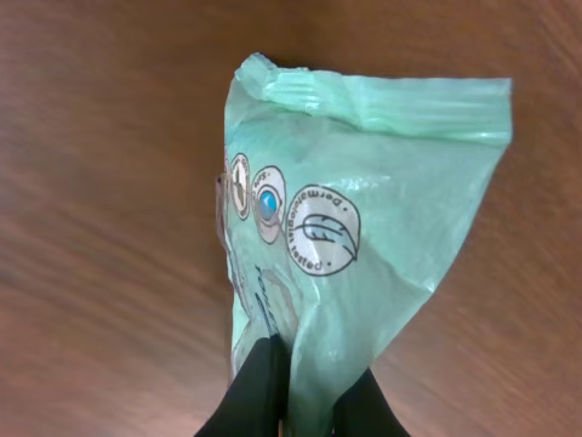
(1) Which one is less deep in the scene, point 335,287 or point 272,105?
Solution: point 335,287
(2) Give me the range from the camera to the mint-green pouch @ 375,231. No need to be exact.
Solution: 8 cm
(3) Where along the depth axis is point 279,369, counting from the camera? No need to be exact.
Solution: 8 cm
